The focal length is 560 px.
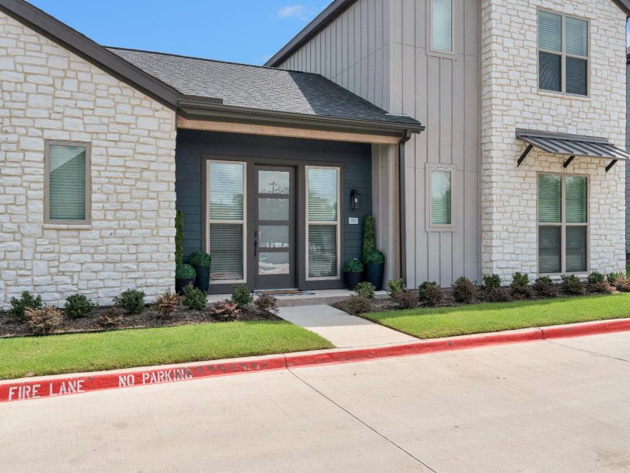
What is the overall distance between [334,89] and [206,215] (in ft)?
14.8

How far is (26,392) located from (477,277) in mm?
9169

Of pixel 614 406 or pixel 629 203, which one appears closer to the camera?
pixel 614 406

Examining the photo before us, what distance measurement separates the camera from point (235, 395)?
5.18 metres

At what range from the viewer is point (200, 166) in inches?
409

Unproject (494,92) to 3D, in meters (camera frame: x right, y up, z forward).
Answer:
(3.73, 2.98, 11.66)

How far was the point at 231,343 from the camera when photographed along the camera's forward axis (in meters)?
6.57

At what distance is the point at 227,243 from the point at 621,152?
28.6 feet

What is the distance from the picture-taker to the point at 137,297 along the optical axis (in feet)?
27.3

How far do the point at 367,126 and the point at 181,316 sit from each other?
487 centimetres

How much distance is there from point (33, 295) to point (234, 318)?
2.97 metres

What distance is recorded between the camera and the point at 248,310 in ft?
28.8

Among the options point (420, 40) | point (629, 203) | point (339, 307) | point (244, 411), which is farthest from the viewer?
point (629, 203)

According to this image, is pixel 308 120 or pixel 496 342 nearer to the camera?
pixel 496 342

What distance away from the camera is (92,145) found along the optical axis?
8.59m

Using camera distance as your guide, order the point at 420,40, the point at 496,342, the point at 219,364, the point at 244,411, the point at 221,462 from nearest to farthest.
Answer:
the point at 221,462 → the point at 244,411 → the point at 219,364 → the point at 496,342 → the point at 420,40

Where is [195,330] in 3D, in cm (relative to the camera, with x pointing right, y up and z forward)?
(-156, -122, 733)

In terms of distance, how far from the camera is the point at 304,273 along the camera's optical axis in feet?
36.8

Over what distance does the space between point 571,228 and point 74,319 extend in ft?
34.1

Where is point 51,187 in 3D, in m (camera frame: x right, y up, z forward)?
(-3.94, 0.73, 8.42)

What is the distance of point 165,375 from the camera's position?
574 cm

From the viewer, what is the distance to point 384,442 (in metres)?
4.03

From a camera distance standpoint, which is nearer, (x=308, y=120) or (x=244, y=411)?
(x=244, y=411)
